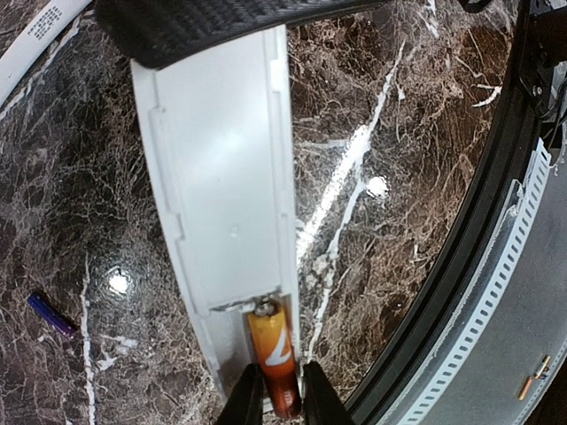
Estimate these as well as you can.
Must the jaws be moved left so they line up with the dark blue-purple battery located at (36, 300)? Yes or no?

yes

Closer to the jaws, the marble located at (81, 238) or is it the red-orange battery located at (268, 325)?

the red-orange battery

Estimate how much forward motion is left before the fingertips draw level with the dark blue-purple battery located at (36, 300). Give it in inches.

~2.3 inches

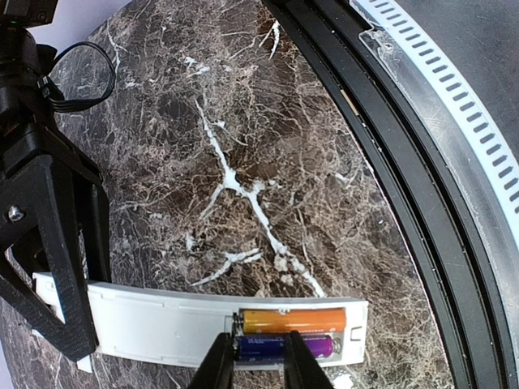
Must the jaws be moved left so they line up with the red-orange battery located at (309, 320)? Yes or no?

no

Estimate how much forward motion is left before the fingertips draw level with the red-orange battery located at (309, 320). Give it in inches.

~0.4 inches

